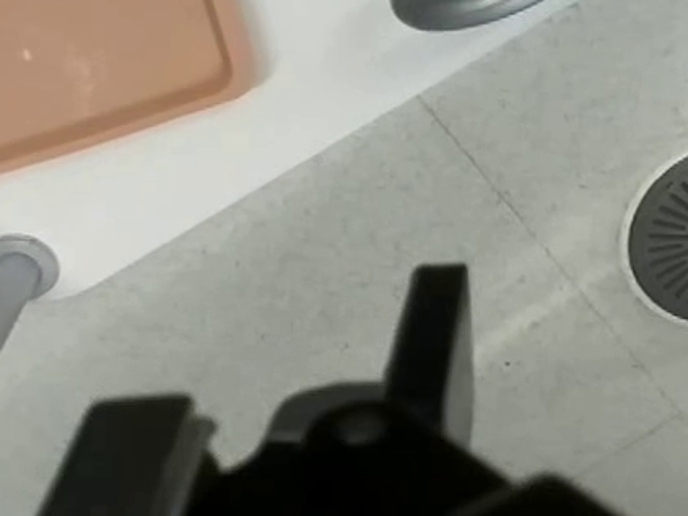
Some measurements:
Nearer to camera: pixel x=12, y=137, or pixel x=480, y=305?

pixel x=12, y=137

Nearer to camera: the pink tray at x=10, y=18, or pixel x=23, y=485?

the pink tray at x=10, y=18

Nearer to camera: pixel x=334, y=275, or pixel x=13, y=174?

pixel x=13, y=174

